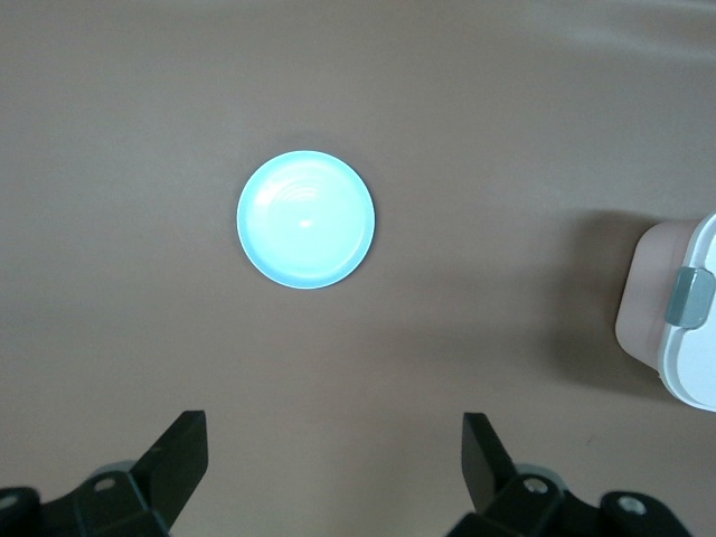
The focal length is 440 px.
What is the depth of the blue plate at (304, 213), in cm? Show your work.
Real span ≈ 18.4 cm
Opposite edges: (305, 151), (305, 288)
Span in pixels = 288 - 151 = 137 px
Distance from the camera = focal length * real span / span in pixels = 440 * 18.4 / 137 = 59.1 cm
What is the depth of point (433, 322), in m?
0.619
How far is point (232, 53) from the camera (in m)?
0.576
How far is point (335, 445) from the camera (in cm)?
63.8
